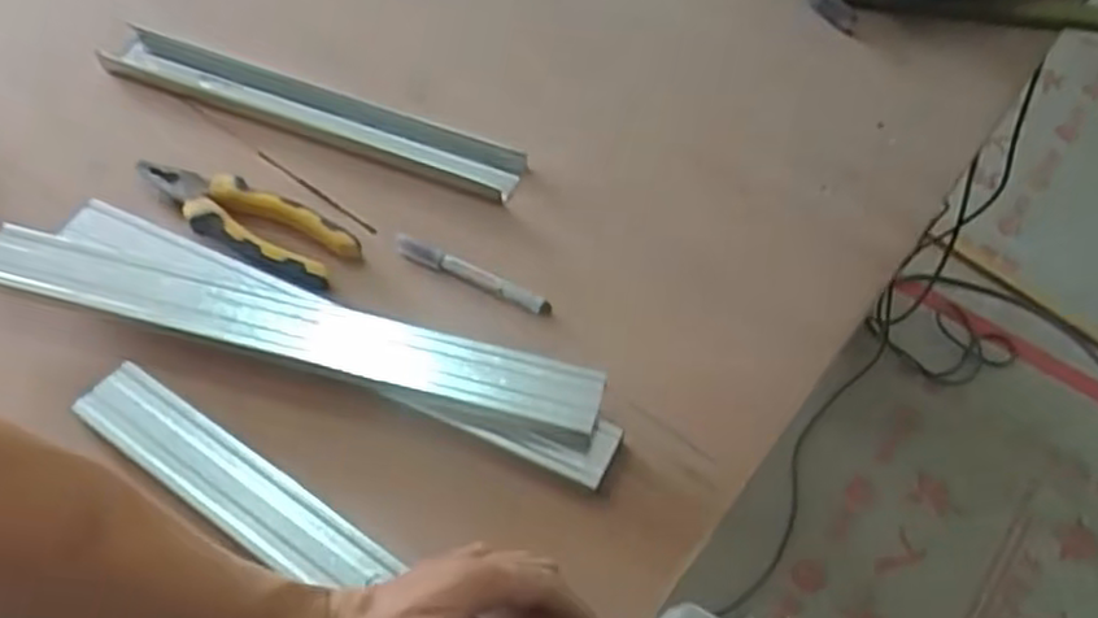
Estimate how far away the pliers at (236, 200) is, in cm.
67.3
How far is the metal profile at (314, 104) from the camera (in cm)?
75.3
